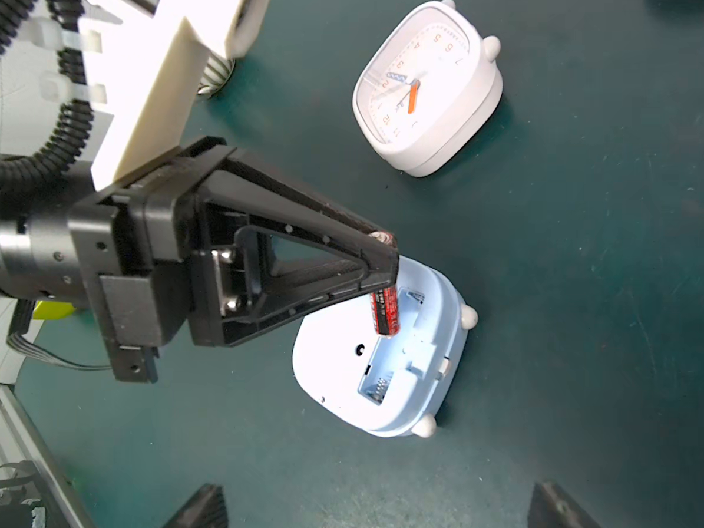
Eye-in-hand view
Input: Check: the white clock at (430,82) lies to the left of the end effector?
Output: no
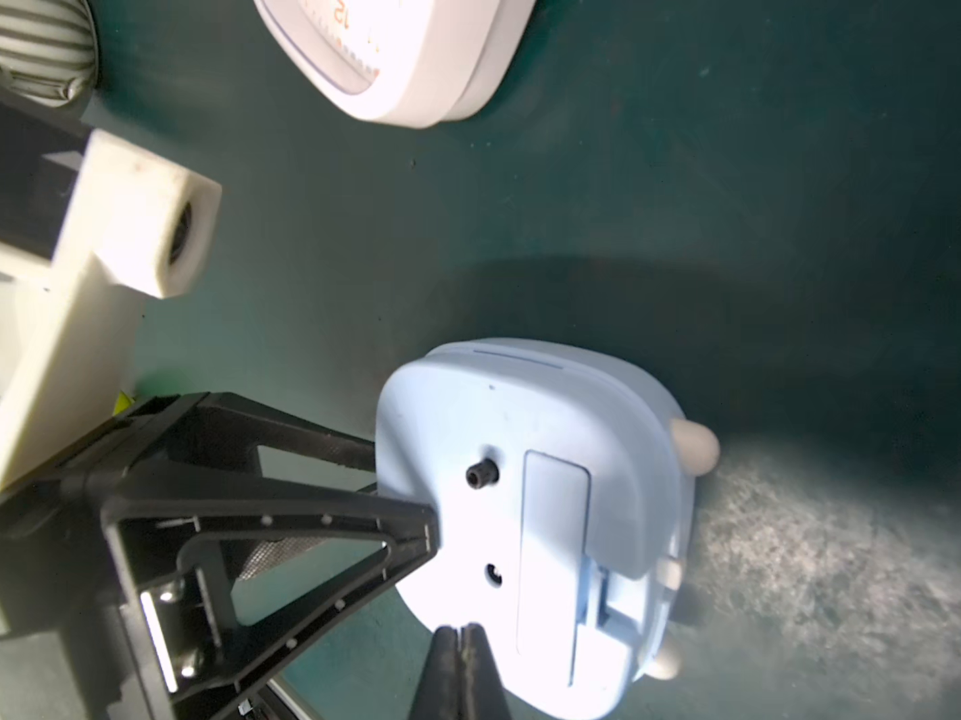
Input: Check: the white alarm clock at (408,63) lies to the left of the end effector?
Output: yes
